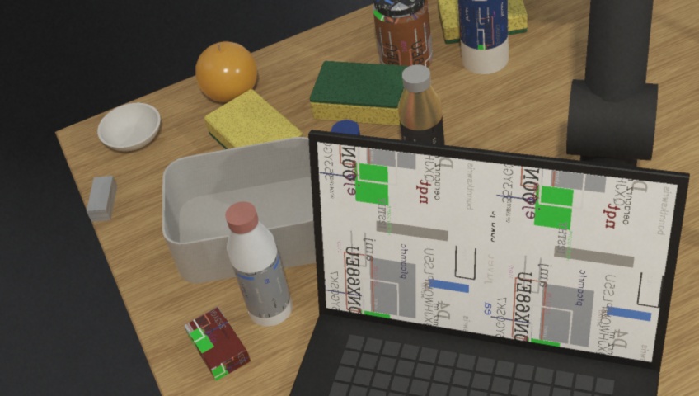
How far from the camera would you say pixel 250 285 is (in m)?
1.027

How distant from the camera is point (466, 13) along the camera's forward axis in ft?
4.055

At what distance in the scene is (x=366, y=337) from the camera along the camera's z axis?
1037 mm

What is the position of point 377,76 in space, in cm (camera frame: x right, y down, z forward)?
(3.5, -15.1, 126.7)

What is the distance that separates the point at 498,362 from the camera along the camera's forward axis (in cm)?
99.7

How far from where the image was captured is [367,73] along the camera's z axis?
1273 millimetres

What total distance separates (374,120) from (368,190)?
0.977 ft

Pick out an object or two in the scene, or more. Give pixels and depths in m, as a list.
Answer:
- bin (227, 184): 1.205 m
- bowl (129, 126): 1.312 m
- sponge (249, 122): 1.249 m
- block (101, 199): 1.209 m

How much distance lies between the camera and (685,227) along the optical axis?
1.093m

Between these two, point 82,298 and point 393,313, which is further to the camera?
point 82,298

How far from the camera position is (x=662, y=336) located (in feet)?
3.114

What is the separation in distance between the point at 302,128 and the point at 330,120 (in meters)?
0.035

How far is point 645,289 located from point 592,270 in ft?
0.166

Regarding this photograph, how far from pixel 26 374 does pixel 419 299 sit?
1097 millimetres

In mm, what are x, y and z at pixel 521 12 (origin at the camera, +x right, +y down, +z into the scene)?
(222, -239, 1323)

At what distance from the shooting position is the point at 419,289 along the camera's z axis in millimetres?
1009

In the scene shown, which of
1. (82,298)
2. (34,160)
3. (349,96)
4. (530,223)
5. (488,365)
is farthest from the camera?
(34,160)

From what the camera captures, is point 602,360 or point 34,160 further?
point 34,160
